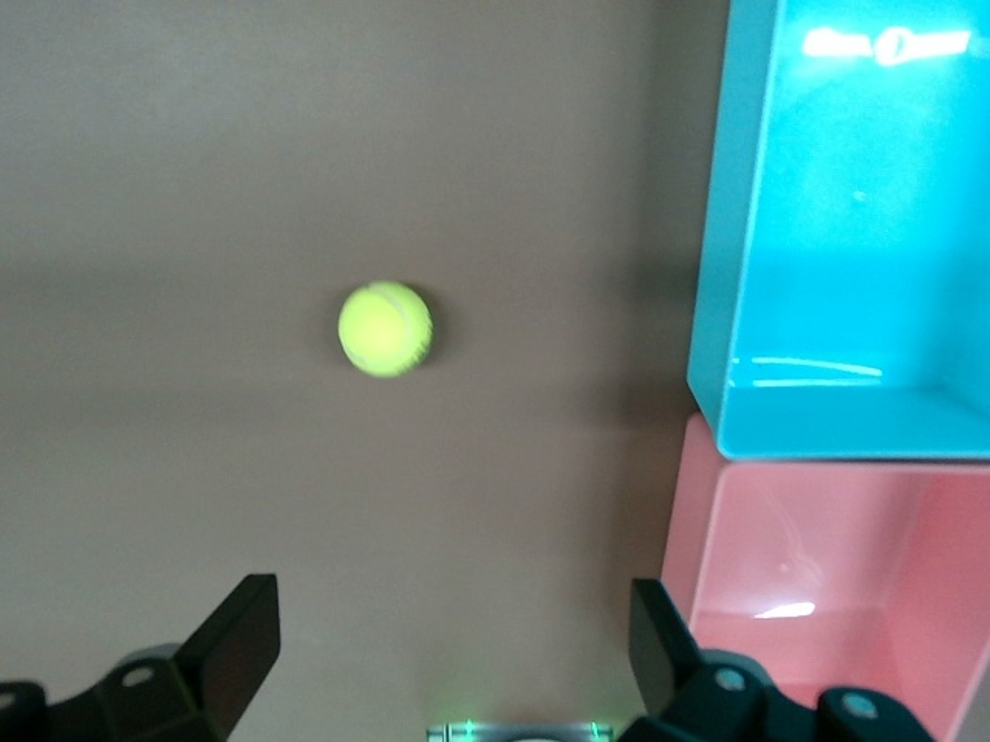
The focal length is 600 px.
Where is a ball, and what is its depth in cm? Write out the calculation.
Location: (385, 328)
Edge pixels: (364, 286), (407, 372)
Size in pixels = √((407 - 364)² + (372 - 286)²) = 96 px
Real size ≈ 6.8 cm
Depth = focal length × real size / size in pixels = 600 × 6.8 / 96 = 42.5 cm
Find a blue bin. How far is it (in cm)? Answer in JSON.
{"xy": [842, 232], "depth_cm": 44.1}
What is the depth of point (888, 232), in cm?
44.1
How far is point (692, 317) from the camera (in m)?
0.463
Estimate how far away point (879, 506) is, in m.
0.526
